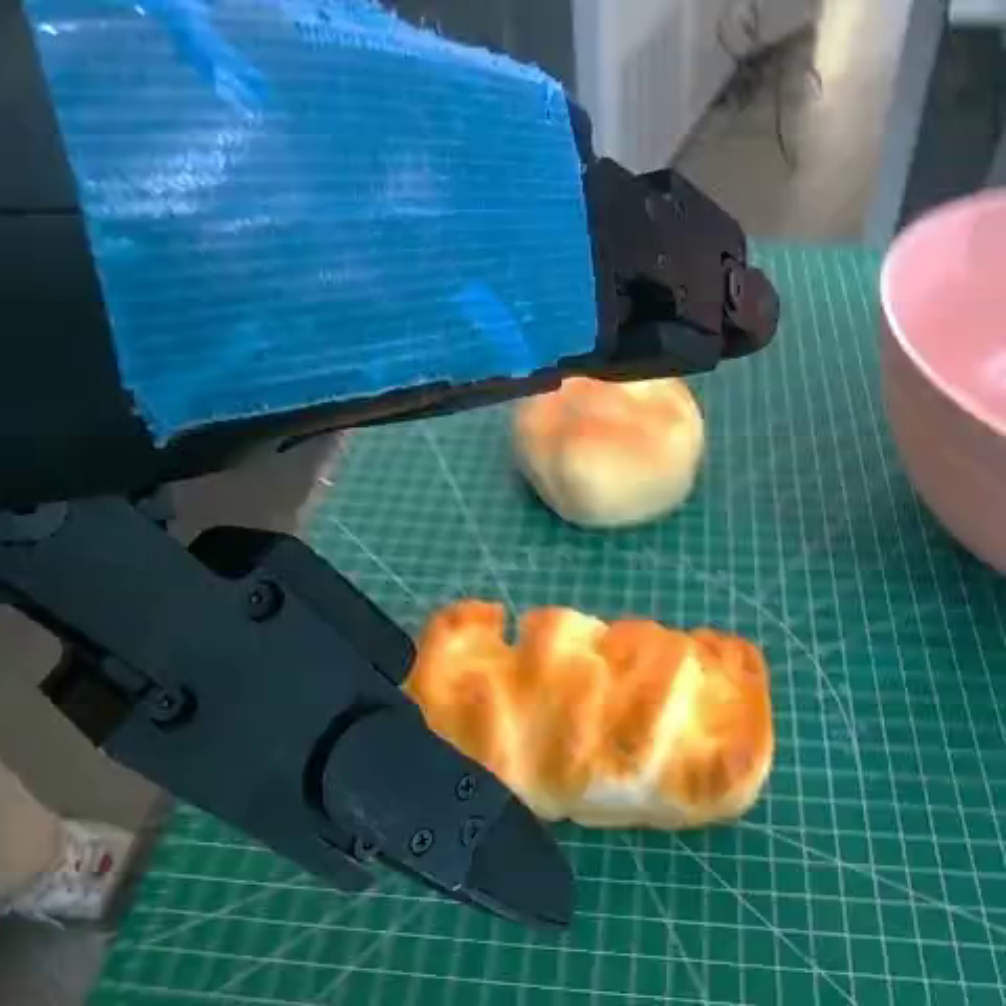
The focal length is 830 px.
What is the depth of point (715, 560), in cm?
31.7
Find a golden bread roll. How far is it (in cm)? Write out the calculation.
Position in the image: (625, 724)
Endpoints: (574, 819), (603, 622)
Size in the image = √((603 − 574)² + (819 − 622)²) = 199 px
Actual size ≈ 5.7 cm
Distance = focal length × actual size / size in the image = 830 × 5.7 / 199 = 23.8 cm
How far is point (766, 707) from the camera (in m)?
0.232
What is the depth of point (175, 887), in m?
0.234
